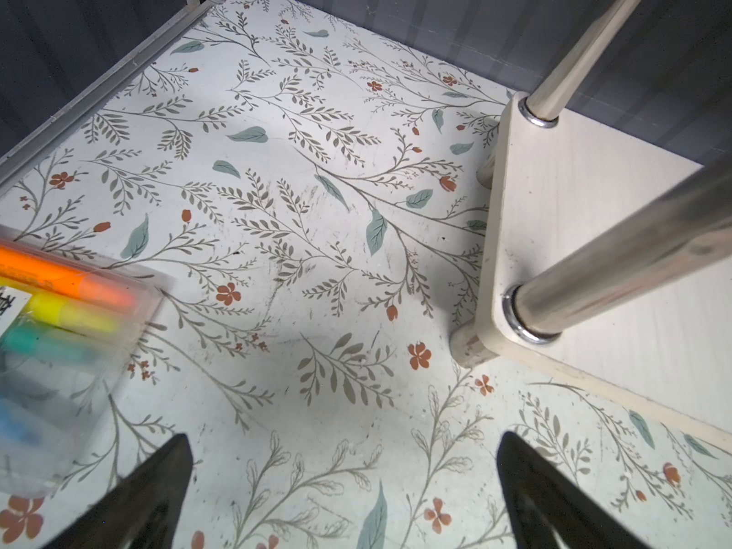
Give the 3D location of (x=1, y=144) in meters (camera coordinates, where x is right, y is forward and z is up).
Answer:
(-0.305, 0.235, 0.102)

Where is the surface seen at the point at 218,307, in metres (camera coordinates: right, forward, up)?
(-0.092, 0.184, -0.019)

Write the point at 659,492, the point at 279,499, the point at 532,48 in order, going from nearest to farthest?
1. the point at 279,499
2. the point at 659,492
3. the point at 532,48

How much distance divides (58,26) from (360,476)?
1.352 ft

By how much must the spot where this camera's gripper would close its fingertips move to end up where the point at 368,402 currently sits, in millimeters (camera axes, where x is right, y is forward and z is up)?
(9, 89, -20)

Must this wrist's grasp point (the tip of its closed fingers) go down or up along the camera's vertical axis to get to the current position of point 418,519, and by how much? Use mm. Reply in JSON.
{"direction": "down", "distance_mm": 69}

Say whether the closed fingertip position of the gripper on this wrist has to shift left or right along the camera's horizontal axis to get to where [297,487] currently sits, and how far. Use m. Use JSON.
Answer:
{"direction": "left", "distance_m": 0.028}

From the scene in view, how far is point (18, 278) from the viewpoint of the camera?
5.97 inches

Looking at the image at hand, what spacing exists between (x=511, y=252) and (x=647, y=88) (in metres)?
0.371

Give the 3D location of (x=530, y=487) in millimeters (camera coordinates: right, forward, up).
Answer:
(41, 82, -51)

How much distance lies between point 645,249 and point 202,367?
20.0 centimetres

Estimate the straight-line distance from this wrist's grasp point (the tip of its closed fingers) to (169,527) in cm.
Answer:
4.9

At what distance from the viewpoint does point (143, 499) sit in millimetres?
68

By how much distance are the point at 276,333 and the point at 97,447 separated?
9.9 centimetres

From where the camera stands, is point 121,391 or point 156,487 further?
point 121,391

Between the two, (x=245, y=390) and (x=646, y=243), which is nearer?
(x=646, y=243)

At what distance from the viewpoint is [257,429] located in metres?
0.162

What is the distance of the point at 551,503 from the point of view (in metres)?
0.074

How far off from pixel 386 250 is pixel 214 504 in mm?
174

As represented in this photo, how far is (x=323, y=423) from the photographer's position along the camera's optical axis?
0.564 feet

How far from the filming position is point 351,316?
0.203 meters

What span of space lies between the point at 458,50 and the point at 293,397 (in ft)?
1.391

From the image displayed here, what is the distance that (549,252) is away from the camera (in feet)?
0.583

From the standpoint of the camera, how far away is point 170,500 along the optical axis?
0.262ft

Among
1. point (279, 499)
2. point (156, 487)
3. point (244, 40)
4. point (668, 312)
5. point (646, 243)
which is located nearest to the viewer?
point (156, 487)

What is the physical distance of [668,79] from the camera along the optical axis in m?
0.368

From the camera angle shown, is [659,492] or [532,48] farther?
[532,48]
